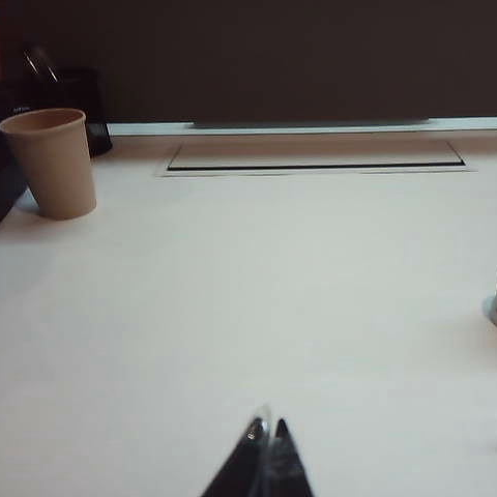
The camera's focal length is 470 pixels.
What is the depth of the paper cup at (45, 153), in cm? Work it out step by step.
Actual size ≈ 11.3 cm
Edges: (40, 110), (55, 220)
Apparent size = √((55 - 40)² + (220 - 110)²) = 111 px
Distance = focal length · actual size / apparent size = 470 · 11.3 / 111 = 47.8 cm
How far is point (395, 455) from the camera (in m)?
0.249
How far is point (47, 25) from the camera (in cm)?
60.7
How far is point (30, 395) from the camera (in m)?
0.286
